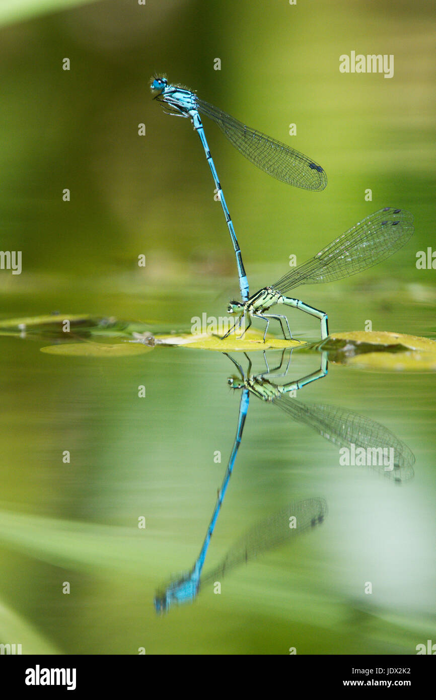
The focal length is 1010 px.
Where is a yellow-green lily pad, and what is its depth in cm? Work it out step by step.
Pixel: (227, 343)
Opposite edges: (154, 339), (304, 343)
Size in pixels = sqrt((304 - 154)**2 + (343 - 339)**2) = 150 px
True size ~ 2.1 cm
Depth = focal length * true size / size in pixels = 1010 * 2.1 / 150 = 14.1 cm
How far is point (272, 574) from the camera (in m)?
0.080
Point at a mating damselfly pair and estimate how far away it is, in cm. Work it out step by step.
Pixel: (302, 176)
Opposite edges: (163, 77), (342, 277)
Size in pixels = sqrt((342 - 163)**2 + (277 - 77)**2) = 268 px
True size ~ 4.0 cm
Depth = focal length * true size / size in pixels = 1010 * 4.0 / 268 = 15.1 cm
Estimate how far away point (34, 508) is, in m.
0.086
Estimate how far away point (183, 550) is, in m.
0.082
